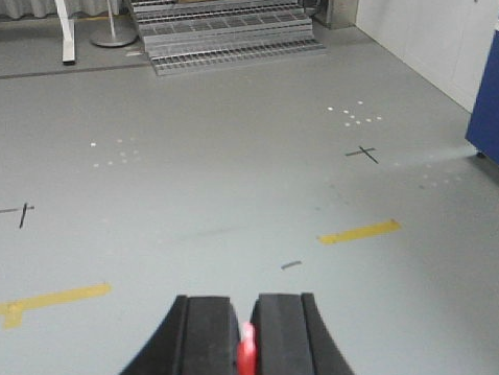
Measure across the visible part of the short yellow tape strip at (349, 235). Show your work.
Physical size: about 27.7 cm
Opposite edges: (320, 242), (399, 224)
Apparent size = sqrt((399 - 320)^2 + (242 - 224)^2) = 81 px
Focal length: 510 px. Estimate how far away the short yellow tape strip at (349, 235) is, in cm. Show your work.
Depth = focal length * physical size / apparent size = 510 * 27.7 / 81 = 174.4 cm
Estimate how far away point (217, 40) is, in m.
2.784
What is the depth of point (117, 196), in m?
1.809
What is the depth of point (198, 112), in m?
2.311
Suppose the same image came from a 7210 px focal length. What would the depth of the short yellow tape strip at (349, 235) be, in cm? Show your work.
Depth = focal length * physical size / apparent size = 7210 * 27.7 / 81 = 2465.6 cm
